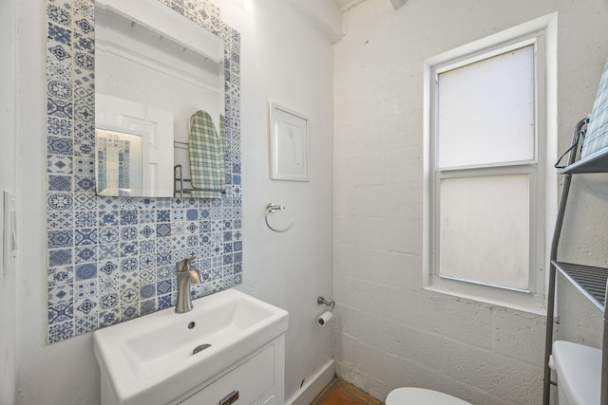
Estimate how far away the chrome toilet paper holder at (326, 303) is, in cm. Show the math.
Edges: (317, 299), (335, 306)
Physical span: about 13.4 cm
Span in pixels = sqrt((335 - 317)^2 + (306 - 299)^2) = 19 px
Focal length: about 240 px
Distance = focal length * physical span / span in pixels = 240 * 13.4 / 19 = 169.3 cm
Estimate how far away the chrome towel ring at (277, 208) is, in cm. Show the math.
Edges: (278, 204), (278, 233)
Physical span: about 15.8 cm
Span in pixels = 233 - 204 = 29 px
Distance = focal length * physical span / span in pixels = 240 * 15.8 / 29 = 130.8 cm
